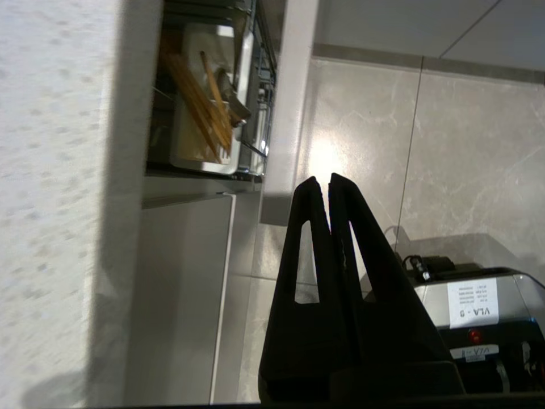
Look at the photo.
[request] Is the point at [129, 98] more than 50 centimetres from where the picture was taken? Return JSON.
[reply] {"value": false}
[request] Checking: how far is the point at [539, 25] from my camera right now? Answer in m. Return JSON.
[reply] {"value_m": 0.609}
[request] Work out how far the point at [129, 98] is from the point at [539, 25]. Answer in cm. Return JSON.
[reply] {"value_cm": 72.5}
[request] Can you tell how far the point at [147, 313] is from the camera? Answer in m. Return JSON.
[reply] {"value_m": 0.312}
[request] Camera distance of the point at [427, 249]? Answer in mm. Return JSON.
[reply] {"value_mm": 990}
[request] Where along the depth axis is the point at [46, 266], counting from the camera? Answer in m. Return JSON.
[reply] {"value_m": 0.178}
